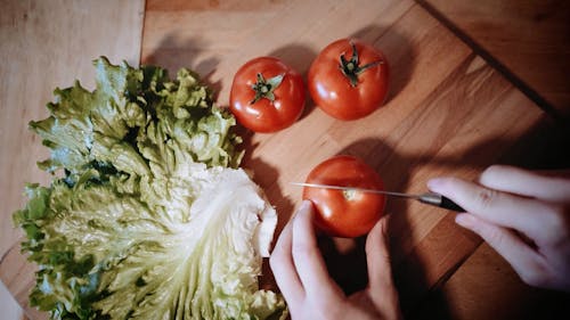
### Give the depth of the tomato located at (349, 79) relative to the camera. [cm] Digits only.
45

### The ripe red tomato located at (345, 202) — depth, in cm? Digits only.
43

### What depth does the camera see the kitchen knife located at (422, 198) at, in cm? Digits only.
40

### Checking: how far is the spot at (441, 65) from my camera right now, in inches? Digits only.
20

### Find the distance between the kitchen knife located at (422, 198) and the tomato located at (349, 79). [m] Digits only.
0.12

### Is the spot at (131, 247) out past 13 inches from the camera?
yes

